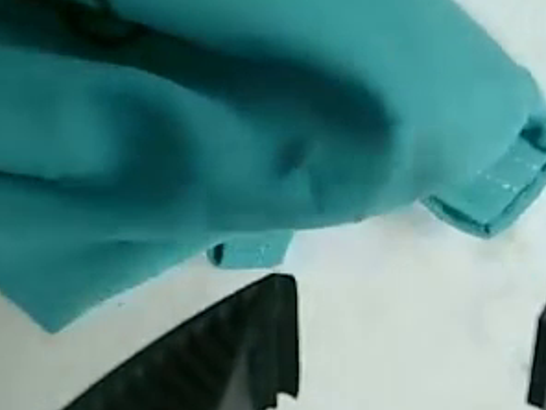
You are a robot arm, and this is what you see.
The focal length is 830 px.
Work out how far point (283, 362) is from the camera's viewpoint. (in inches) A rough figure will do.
5 in
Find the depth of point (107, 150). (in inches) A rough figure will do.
7 in
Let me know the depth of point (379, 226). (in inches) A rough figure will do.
7 in
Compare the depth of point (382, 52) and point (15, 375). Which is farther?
Point (15, 375)
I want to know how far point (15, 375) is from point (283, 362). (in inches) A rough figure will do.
3 in
